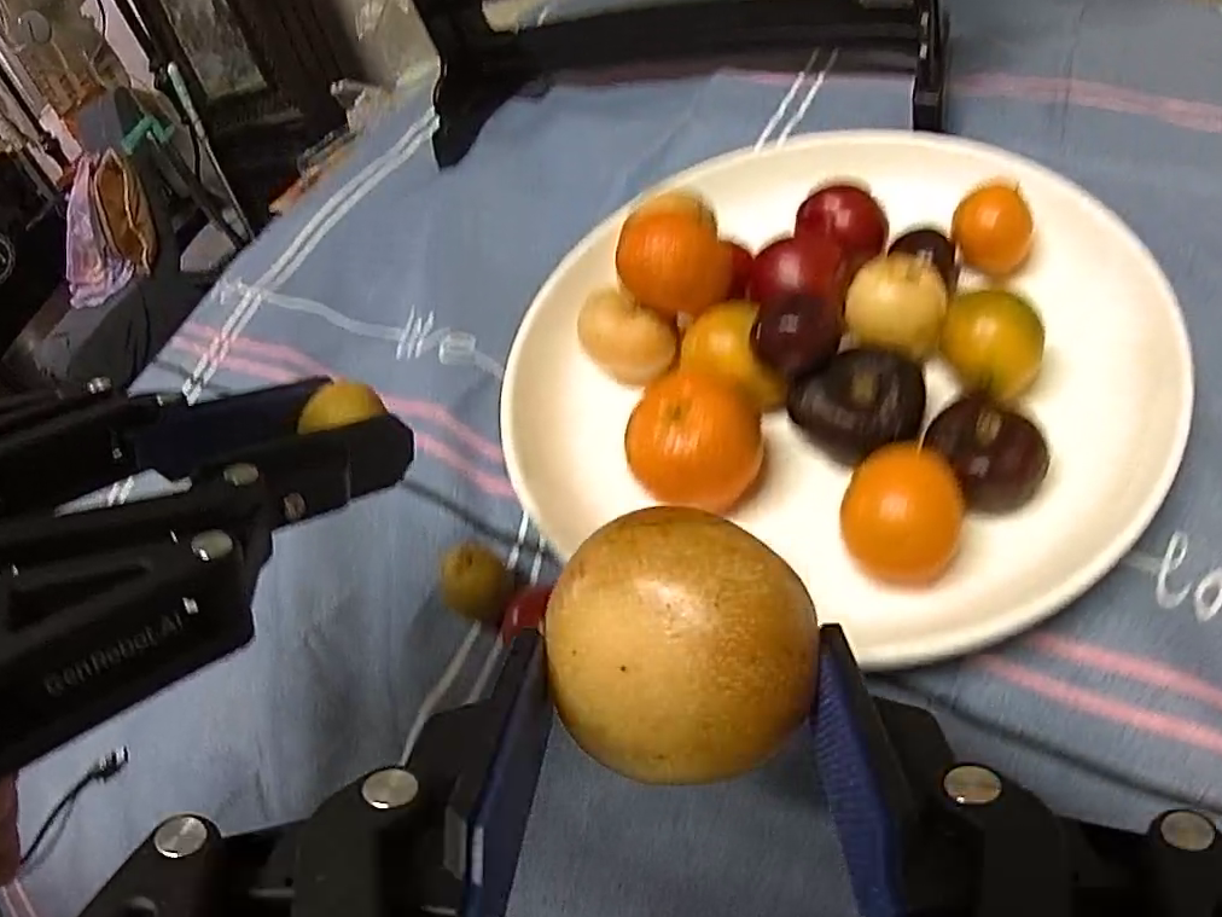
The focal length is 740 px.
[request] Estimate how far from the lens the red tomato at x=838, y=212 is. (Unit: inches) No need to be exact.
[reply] Roughly 11 inches.
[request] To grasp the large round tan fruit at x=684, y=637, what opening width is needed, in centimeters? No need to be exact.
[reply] 4 centimeters or so.
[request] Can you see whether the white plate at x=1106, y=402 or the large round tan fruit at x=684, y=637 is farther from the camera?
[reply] That would be the white plate.
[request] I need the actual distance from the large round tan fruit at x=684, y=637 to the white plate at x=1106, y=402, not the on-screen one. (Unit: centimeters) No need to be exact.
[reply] approx 20 centimeters
